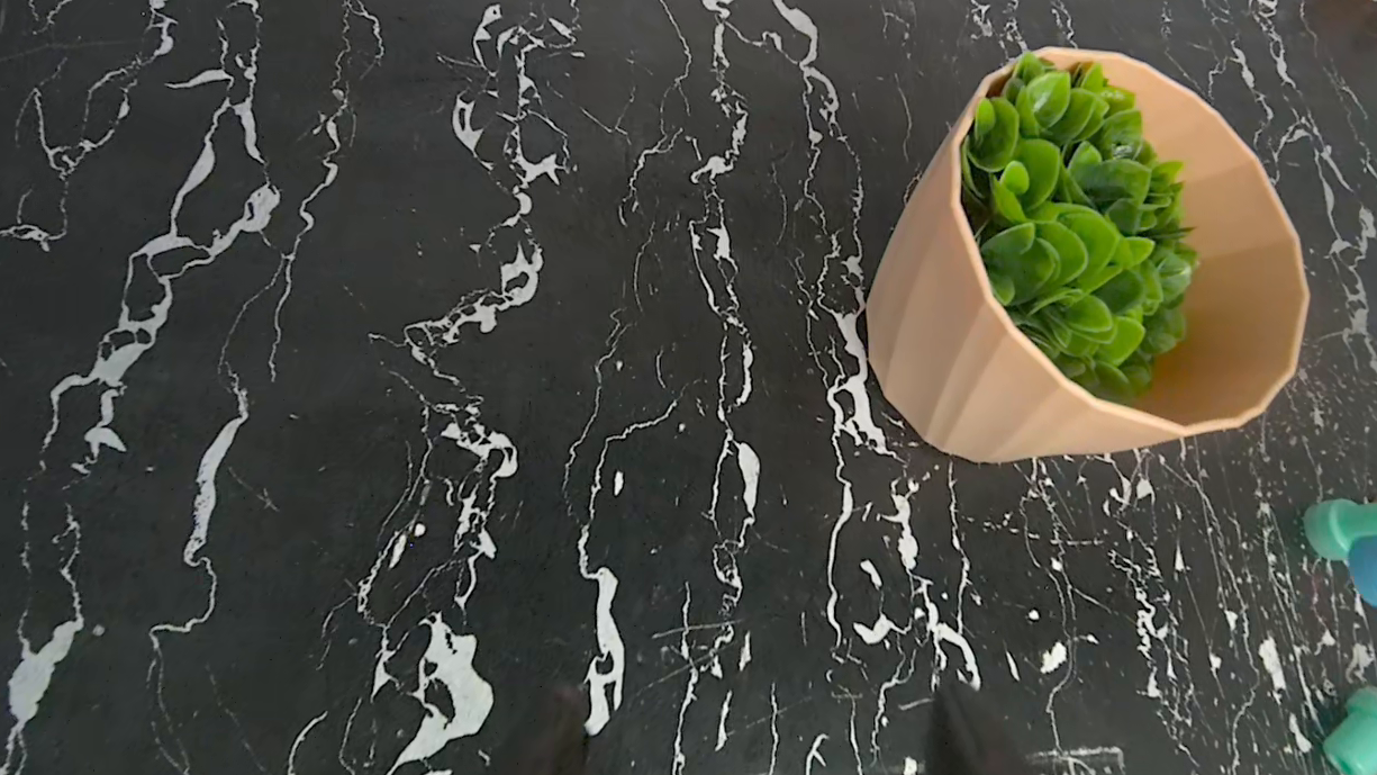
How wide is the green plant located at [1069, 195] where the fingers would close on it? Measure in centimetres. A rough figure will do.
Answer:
I'd say 10cm.
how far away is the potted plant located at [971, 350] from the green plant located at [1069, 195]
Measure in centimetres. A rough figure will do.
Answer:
About 6cm, straight-line.
